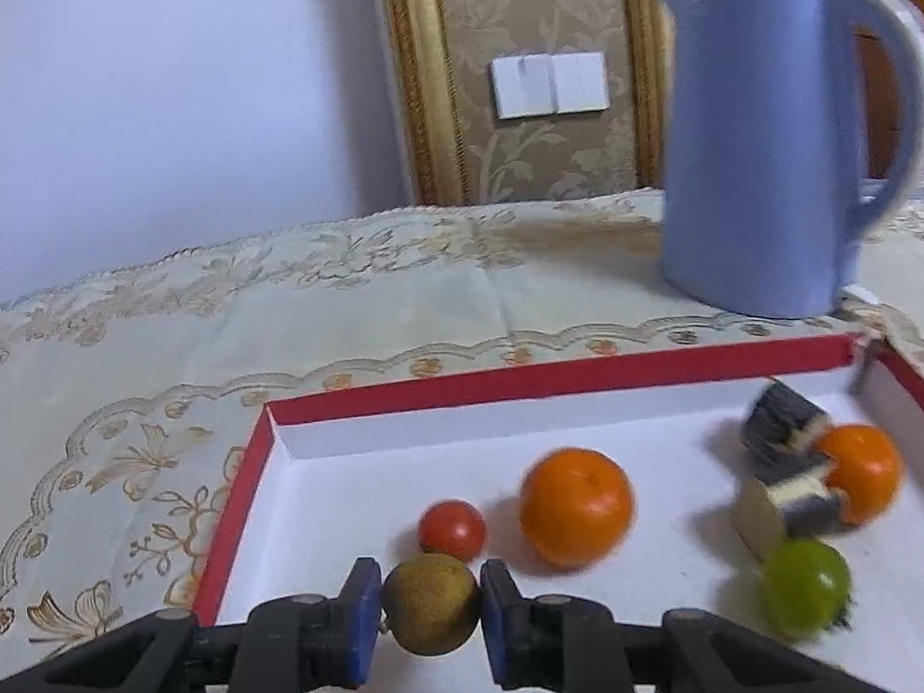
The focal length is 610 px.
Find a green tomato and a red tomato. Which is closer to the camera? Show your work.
Green tomato: at (807, 576), depth ≈ 16.6 cm
Red tomato: at (452, 528), depth ≈ 21.7 cm
Compare the depths: 16.6 < 21.7
Closer: green tomato
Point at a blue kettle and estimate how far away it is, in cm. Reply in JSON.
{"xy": [766, 213], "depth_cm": 31.9}
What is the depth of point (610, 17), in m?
0.72
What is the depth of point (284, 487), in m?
0.28
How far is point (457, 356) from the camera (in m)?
0.35
